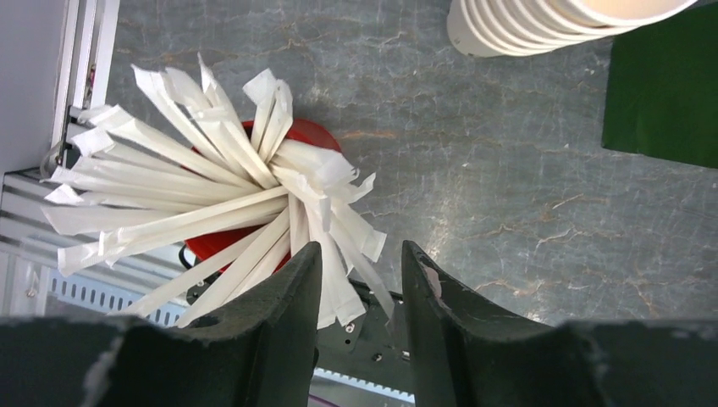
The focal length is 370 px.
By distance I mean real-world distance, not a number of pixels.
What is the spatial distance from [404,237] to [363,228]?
0.234 m

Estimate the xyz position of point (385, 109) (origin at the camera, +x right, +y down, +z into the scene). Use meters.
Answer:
(0.021, -0.096, 0.370)

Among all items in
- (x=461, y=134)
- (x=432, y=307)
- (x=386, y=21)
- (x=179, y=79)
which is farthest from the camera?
(x=461, y=134)

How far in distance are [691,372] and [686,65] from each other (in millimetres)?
345

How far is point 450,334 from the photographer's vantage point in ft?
0.211

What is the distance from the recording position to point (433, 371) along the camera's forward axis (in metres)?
0.078

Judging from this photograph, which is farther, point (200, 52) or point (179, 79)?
point (200, 52)

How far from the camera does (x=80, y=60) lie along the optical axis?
15.19 inches

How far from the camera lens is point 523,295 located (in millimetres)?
419

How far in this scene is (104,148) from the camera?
0.567ft

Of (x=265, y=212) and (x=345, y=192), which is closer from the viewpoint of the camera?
(x=345, y=192)

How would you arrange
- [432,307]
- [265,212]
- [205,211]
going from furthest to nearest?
[265,212] > [205,211] > [432,307]

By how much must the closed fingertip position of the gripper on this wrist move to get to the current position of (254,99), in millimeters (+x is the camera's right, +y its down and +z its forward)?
(-44, -63, 4)

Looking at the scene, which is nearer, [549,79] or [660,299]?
[549,79]

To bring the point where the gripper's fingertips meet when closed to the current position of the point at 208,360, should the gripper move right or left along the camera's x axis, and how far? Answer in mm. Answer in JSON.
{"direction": "left", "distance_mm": 17}

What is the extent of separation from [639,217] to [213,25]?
486 millimetres

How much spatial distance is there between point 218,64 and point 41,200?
24.9 cm

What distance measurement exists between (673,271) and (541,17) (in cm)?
39.0

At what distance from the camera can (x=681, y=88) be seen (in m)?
0.279

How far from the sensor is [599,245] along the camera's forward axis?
0.404 meters

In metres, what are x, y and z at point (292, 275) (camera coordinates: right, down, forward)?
(-0.021, 0.020, 0.105)

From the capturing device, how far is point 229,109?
16.9cm

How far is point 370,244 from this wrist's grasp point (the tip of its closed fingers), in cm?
2.5

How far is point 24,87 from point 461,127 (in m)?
0.453

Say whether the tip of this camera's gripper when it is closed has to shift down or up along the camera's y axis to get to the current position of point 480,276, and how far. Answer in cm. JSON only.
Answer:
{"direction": "down", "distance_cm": 6.3}

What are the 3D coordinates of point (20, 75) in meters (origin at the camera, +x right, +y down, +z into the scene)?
(-0.348, -0.131, 0.368)

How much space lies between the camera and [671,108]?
0.947 feet
